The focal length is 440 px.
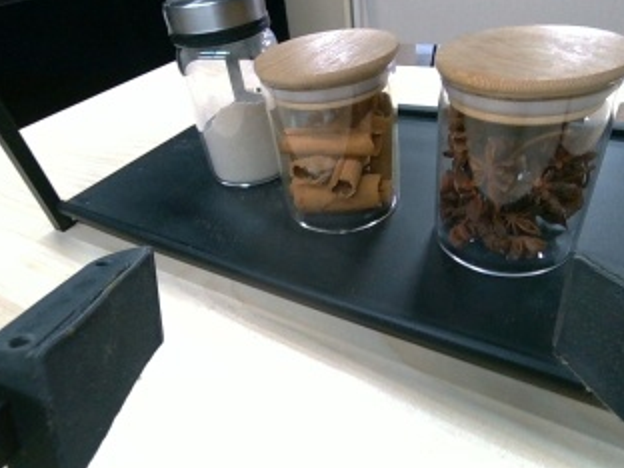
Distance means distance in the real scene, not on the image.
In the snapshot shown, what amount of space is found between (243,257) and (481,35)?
16.1 cm

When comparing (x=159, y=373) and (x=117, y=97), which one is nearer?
(x=159, y=373)

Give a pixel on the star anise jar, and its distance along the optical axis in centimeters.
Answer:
(531, 145), 16.5 centimeters

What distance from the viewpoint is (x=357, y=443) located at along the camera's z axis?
0.526 ft

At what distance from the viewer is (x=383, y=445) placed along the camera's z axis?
158 mm

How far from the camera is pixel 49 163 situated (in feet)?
1.330

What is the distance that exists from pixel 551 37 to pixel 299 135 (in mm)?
117

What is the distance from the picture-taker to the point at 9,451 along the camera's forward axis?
0.200ft

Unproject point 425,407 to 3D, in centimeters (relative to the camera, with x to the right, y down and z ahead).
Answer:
(4.4, 6.7, 16.8)

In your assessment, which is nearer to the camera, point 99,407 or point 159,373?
point 99,407

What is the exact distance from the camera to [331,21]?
1.804m

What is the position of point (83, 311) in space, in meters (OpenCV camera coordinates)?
(-0.037, 0.012, 0.070)

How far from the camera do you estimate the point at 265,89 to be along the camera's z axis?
0.209 m

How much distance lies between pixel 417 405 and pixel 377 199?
0.111 metres

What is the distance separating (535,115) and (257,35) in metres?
0.162

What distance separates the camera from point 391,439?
160 millimetres

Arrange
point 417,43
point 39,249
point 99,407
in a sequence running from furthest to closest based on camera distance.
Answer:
point 417,43
point 39,249
point 99,407

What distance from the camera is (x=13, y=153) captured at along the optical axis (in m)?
0.265
